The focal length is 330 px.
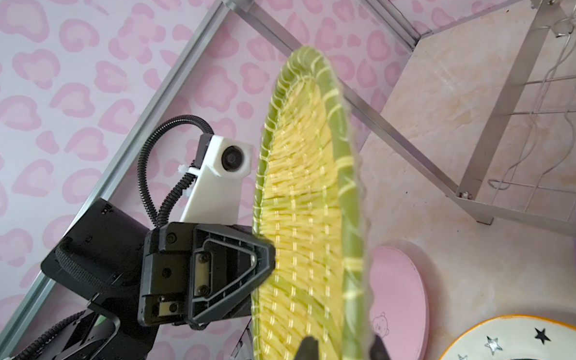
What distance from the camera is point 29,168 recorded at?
646 mm

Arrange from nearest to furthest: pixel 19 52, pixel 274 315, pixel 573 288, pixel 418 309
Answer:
pixel 274 315 < pixel 573 288 < pixel 418 309 < pixel 19 52

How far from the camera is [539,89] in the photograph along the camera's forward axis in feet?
1.21

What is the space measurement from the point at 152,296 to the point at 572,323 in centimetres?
33.4

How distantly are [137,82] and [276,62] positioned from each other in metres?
0.28

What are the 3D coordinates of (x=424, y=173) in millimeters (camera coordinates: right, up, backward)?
(144, 6, -324)

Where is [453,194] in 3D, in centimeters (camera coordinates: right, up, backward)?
(18.0, -1.4, -32.8)

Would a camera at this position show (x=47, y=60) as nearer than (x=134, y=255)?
No

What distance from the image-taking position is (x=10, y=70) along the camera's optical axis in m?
0.62

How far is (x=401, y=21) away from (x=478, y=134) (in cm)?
44.4

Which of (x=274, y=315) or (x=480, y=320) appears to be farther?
(x=480, y=320)

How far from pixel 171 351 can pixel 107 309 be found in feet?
1.63

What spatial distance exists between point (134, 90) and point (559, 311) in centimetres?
71.9

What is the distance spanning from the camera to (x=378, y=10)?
0.74m

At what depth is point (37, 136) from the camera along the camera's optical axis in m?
0.64

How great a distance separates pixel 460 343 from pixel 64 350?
1.225ft

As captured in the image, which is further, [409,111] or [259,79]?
[259,79]

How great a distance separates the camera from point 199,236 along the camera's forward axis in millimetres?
262

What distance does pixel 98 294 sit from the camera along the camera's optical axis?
310 mm

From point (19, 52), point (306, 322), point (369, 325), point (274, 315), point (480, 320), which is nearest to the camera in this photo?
point (369, 325)

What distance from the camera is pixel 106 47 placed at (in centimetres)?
64.7

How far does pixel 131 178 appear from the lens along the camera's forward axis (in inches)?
26.57

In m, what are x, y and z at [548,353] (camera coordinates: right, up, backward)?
(0.210, -0.132, -0.236)
